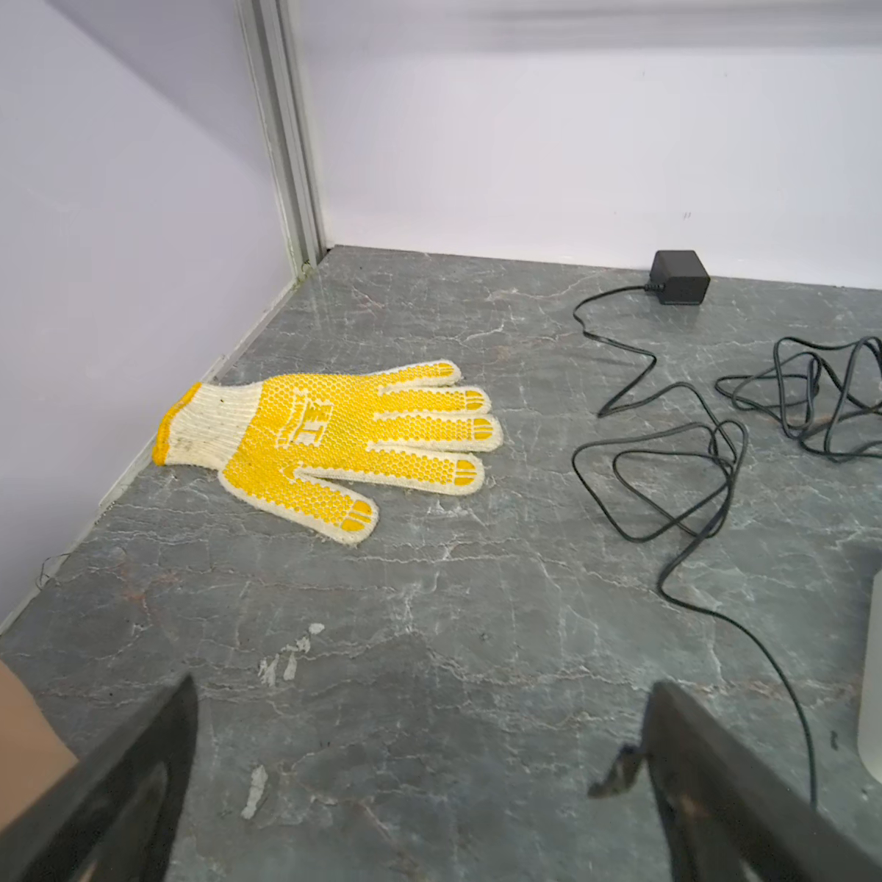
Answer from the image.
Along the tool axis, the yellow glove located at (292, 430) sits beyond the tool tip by 0.252 m.
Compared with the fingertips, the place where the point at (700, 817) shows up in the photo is lower.
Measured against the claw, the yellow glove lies left.
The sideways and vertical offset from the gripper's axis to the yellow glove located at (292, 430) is 0.076 m left and 0.066 m down.
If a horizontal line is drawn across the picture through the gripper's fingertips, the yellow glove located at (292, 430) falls above it.
